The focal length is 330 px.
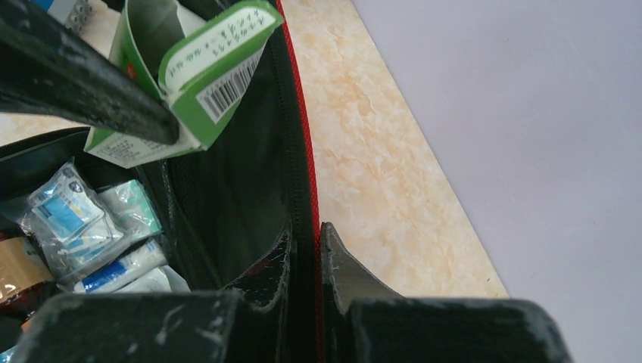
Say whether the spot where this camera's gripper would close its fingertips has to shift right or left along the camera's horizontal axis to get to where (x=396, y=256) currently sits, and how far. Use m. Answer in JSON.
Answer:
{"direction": "right", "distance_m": 0.111}

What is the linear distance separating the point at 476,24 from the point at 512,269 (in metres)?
0.35

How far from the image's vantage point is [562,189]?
39.3cm

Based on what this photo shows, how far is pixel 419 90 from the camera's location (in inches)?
20.47

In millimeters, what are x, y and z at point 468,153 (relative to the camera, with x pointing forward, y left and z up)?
(488, -220, 45)

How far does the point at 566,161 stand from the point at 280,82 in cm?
39.2

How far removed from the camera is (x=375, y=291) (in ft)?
0.24

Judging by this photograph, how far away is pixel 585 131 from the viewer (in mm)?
351

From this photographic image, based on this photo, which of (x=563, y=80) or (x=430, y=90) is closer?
(x=563, y=80)

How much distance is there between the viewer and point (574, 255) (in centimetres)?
40.9

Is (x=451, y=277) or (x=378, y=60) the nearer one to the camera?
(x=451, y=277)

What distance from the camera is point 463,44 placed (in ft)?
1.42

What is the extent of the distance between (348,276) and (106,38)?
1.568 feet

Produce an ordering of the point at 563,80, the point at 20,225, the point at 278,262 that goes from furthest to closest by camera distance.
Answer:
the point at 563,80
the point at 20,225
the point at 278,262

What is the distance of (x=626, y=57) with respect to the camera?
303mm

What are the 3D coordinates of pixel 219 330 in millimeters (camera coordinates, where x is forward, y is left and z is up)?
(32, 10, -14)

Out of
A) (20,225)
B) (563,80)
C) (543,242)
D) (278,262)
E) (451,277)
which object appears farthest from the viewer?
(451,277)

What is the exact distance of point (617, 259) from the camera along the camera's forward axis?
36.9 centimetres

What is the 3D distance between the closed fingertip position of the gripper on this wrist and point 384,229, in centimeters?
33.9

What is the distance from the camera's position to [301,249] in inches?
4.46

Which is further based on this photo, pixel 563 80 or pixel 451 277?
pixel 451 277

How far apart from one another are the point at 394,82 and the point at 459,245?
0.941 ft

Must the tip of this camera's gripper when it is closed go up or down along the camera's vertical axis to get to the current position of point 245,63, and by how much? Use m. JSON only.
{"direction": "up", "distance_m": 0.049}

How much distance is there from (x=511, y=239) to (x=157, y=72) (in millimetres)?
525

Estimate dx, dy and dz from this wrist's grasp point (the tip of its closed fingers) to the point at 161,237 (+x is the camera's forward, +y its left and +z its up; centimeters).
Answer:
(19.7, 16.6, -3.7)

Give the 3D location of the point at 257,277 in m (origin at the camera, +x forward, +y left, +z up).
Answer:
(0.085, 0.016, -0.024)

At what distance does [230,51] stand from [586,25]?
39.4 cm
